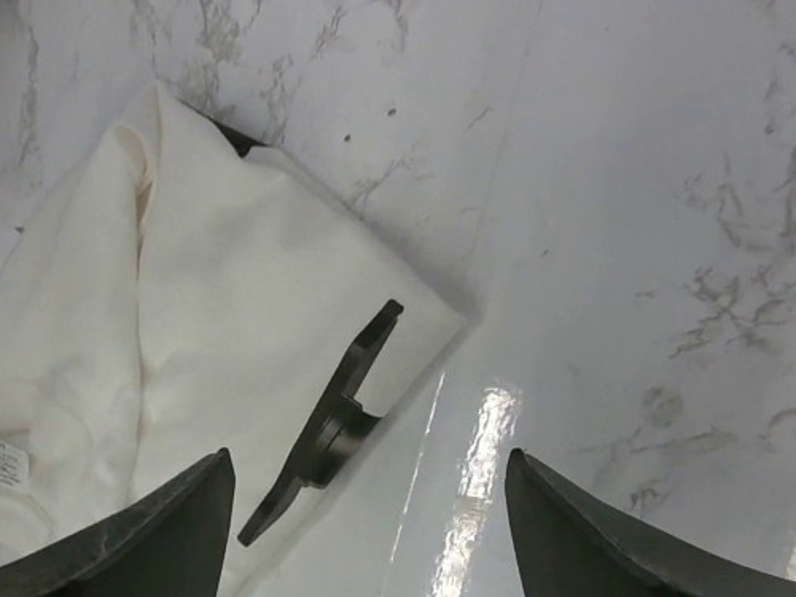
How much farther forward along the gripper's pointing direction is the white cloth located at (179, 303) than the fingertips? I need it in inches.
The gripper's remaining advance to be level with the white cloth is 5.1 in.
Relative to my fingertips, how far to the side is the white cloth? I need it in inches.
The off-center distance of the white cloth from the gripper centerline is 3.4 in to the left.
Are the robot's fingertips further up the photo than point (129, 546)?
Yes.
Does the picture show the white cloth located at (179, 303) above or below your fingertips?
The white cloth located at (179, 303) appears above the fingertips in the picture.
